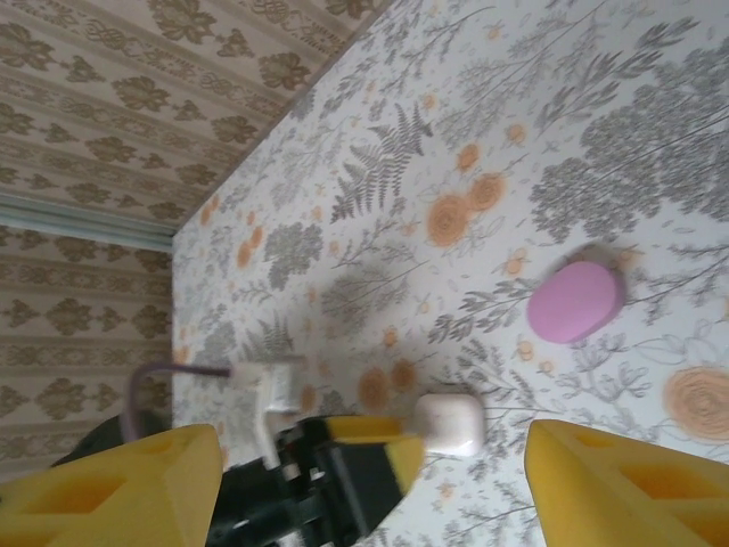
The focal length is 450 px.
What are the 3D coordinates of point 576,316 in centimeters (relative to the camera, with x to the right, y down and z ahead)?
(12.8, 2.6, 27.0)

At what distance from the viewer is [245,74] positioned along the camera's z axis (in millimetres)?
596

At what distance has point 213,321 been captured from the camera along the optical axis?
2.295ft

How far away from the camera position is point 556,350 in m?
0.301

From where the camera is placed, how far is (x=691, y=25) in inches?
10.52

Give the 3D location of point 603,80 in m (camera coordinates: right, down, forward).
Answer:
(0.161, -0.132, 0.302)

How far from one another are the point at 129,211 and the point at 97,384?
32.9 cm

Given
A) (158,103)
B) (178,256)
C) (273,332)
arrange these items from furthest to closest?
(178,256) → (158,103) → (273,332)

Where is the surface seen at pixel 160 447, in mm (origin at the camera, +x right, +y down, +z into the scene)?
(-38, 31, 80)

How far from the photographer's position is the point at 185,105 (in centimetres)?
63.1

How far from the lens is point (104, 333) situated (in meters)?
0.809

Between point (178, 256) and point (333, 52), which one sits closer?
point (333, 52)

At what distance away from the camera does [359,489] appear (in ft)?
0.913

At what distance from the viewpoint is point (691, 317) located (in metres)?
0.248

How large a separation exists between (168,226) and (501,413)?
823 mm

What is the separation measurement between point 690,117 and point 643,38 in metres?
0.068

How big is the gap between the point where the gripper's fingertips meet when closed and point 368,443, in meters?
0.205

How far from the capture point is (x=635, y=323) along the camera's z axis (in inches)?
10.56

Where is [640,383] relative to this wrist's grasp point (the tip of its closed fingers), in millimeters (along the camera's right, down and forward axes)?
(161, 30, 168)

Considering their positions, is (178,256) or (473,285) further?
(178,256)

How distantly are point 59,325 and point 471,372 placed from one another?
74.6 centimetres

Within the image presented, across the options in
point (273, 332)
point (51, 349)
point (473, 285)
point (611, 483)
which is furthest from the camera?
point (51, 349)

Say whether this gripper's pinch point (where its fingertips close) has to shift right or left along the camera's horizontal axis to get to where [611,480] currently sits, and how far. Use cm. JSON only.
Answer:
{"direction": "right", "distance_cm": 3.5}

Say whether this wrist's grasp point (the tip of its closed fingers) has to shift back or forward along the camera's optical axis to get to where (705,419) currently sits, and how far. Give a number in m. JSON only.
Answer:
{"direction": "forward", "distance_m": 0.144}

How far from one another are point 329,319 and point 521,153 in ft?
0.847

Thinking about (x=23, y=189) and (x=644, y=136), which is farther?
(x=23, y=189)

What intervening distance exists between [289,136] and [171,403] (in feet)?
1.853
